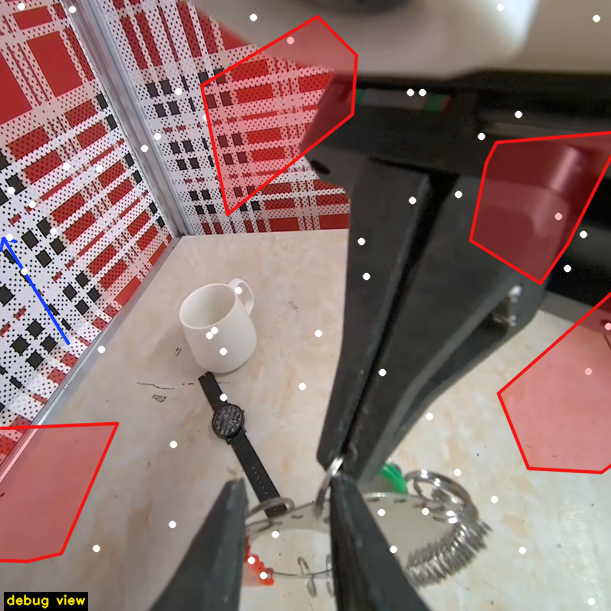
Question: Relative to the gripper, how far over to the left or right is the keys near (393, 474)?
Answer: Right by 3.4 centimetres.

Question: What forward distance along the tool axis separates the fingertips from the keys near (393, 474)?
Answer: 1.2 centimetres.

